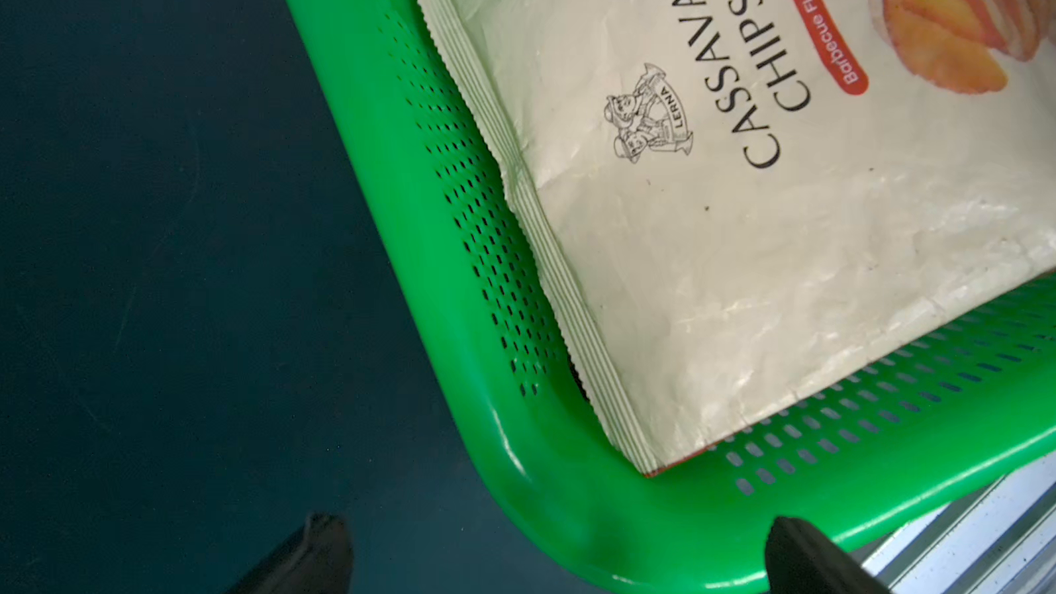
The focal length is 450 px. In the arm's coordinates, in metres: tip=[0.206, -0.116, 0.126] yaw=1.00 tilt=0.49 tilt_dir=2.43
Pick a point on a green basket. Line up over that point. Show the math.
Green basket: at (549, 547)
Spot straight below the gripper: (554, 497)
Error right in the image ≈ -0.001 m
Error up in the image ≈ -0.011 m
Image right, in the arm's axes = (cos(yaw), sin(yaw)) = (cos(1.00), sin(1.00)) = (0.540, 0.841)
Image up, in the arm's axes = (-sin(yaw), cos(yaw)) = (-0.841, 0.540)
Move = error right * image right + error up * image up = -0.001 * (0.540, 0.841) + (-0.011) * (-0.841, 0.540) = (0.009, -0.007) m
Goal = tip + move = (0.206, -0.116) + (0.009, -0.007) = (0.215, -0.123) m
Distance to move = sqrt(0.009^2 + (-0.007)^2) = 0.011 m
Lined up to begin with (within 0.02 m)? 0.011 < 0.02, so yes
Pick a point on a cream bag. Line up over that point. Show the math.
Cream bag: at (686, 236)
Spot straight below the gripper: (554, 497)
Error right in the image ≈ 0.044 m
Error up in the image ≈ 0.068 m
Image right, in the arm's axes = (cos(yaw), sin(yaw)) = (cos(1.00), sin(1.00)) = (0.540, 0.841)
Image up, in the arm's axes = (-sin(yaw), cos(yaw)) = (-0.841, 0.540)
Move = error right * image right + error up * image up = 0.044 * (0.540, 0.841) + 0.068 * (-0.841, 0.540) = (-0.033, 0.074) m
Goal = tip + move = (0.206, -0.116) + (-0.033, 0.074) = (0.173, -0.042) m
Distance to move = sqrt((-0.033)^2 + 0.074^2) = 0.081 m
Lined up to begin with (within 0.02 m)? 0.081 >= 0.02, so no
